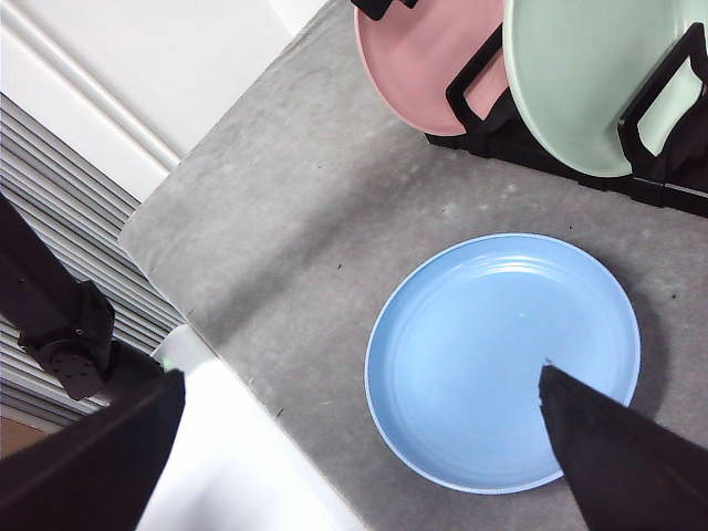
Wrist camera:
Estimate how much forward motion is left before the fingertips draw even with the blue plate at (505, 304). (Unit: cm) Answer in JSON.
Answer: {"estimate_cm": 25.1}
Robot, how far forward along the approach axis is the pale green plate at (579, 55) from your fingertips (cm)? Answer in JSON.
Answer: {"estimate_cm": 29.3}
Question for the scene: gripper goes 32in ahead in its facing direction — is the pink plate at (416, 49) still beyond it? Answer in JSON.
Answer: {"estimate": false}
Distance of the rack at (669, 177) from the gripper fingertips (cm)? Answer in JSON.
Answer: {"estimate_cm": 34.8}
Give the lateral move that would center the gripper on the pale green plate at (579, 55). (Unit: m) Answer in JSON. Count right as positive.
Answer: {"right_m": 0.158}
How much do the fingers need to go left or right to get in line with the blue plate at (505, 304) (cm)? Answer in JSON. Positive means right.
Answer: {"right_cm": 11.2}
